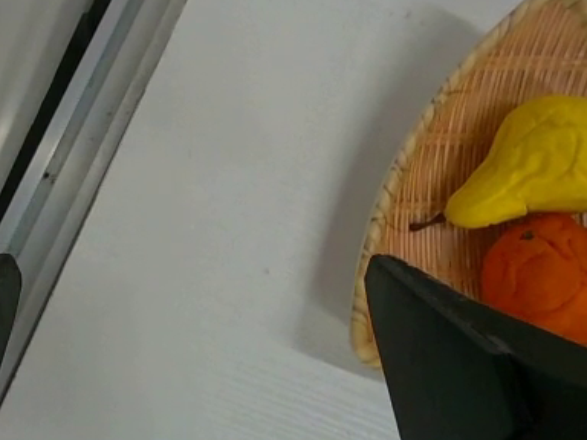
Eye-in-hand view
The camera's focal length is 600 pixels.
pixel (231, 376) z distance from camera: 32.2 cm.
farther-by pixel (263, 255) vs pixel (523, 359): 24.7 cm.
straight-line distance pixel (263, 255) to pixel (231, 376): 6.7 cm.
